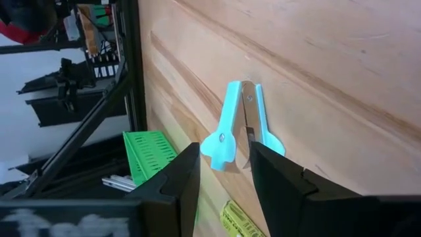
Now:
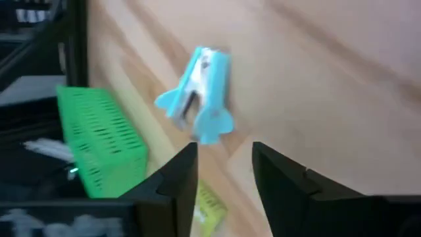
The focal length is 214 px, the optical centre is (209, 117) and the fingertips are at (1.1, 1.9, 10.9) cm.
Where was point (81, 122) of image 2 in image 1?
[142, 161]
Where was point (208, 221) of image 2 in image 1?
out of view
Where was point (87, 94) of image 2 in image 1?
[145, 137]
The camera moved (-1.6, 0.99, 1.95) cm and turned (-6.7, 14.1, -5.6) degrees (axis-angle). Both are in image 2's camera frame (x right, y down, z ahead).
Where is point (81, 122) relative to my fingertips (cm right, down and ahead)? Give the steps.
In image 1: (142, 161)
Lens distortion: small
Corrected for the turn = (142, 161) rotated by (6.7, -14.1, 5.6) degrees = (76, 129)
Parallax in y = 129 - 122 = 7 px, too small to triangulate
Estimated depth ≈ 23.2 cm
Right of the camera = (x - centre x) × depth / focal length = (81 - 209) × 23.2 / 214 = -13.9 cm
Down from the camera = (y - centre y) × depth / focal length = (122 - 117) × 23.2 / 214 = 0.5 cm
Offset = (right, down, depth) - fingertips = (-13.9, 0.5, 23.2) - (1.1, 1.9, 10.9) = (-15.0, -1.4, 12.3) cm
Is that point where the fingertips would close? no
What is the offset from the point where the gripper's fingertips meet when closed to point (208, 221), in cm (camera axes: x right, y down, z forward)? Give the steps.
In image 1: out of view, so can't triangulate
Estimated depth ≈ 16.4 cm
Right of the camera = (x - centre x) × depth / focal length = (208 - 209) × 16.4 / 214 = -0.1 cm
Down from the camera = (y - centre y) × depth / focal length = (221 - 117) × 16.4 / 214 = 8.0 cm
Offset = (right, down, depth) - fingertips = (-0.1, 8.0, 16.4) - (1.1, 1.9, 10.9) = (-1.2, 6.1, 5.5) cm
Is that point where the fingertips would close? no
